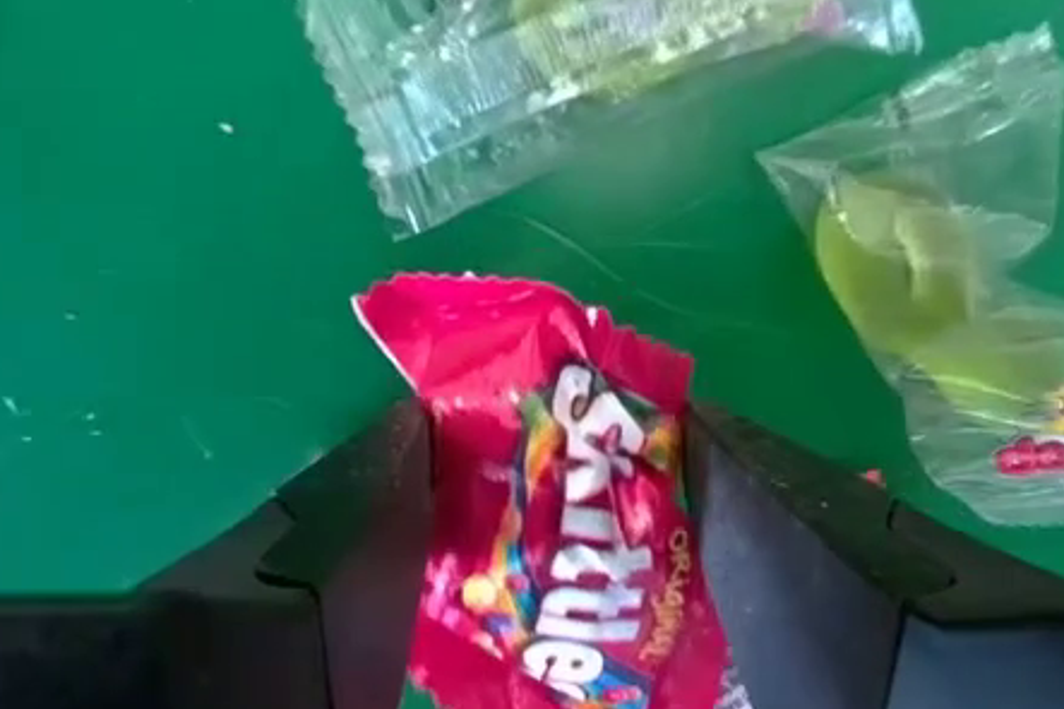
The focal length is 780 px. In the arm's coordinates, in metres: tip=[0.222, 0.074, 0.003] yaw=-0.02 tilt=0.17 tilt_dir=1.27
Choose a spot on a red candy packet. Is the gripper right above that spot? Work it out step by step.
Red candy packet: pixel (541, 520)
Spot straight below the gripper: (561, 435)
Gap right in the picture ≈ -0.004 m
Gap up in the picture ≈ -0.007 m
Picture right, in the arm's axes = (cos(yaw), sin(yaw)) = (cos(-0.02), sin(-0.02)) = (1.000, -0.020)
Picture up, in the arm's axes = (-sin(yaw), cos(yaw)) = (0.020, 1.000)
Move = gap right × picture right + gap up × picture up = -0.004 × (1.000, -0.020) + (-0.007) × (0.020, 1.000) = (-0.004, -0.007) m
Target = tip + move = (0.222, 0.074) + (-0.004, -0.007) = (0.218, 0.067) m
Length of the move = √((-0.004)² + (-0.007)²) = 0.008 m
Lined up (within 0.02 m)? 0.008 < 0.02, so yes
